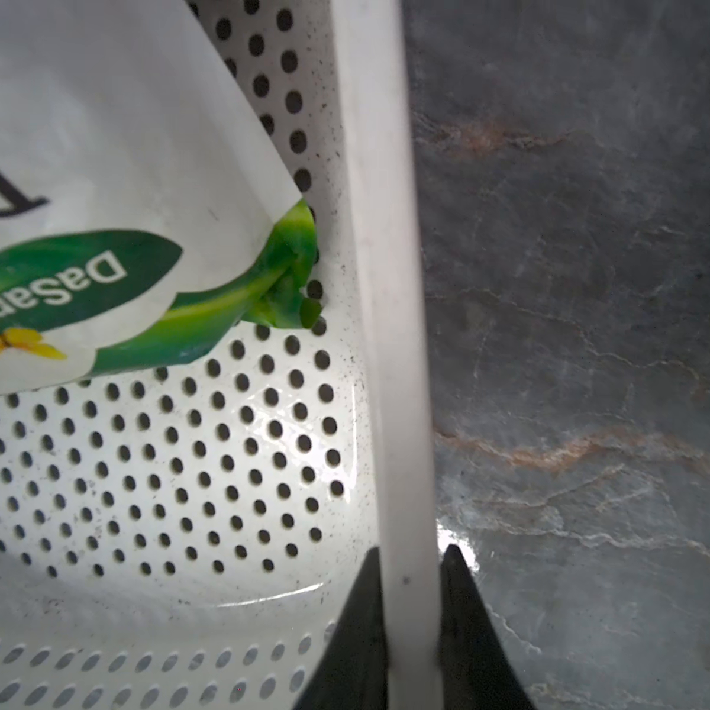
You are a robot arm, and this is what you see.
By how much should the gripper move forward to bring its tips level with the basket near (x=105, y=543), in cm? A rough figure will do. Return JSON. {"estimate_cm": 5}
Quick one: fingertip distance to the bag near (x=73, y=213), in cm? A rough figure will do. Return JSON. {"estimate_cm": 10}
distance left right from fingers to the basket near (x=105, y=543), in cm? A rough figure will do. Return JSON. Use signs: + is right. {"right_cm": -13}
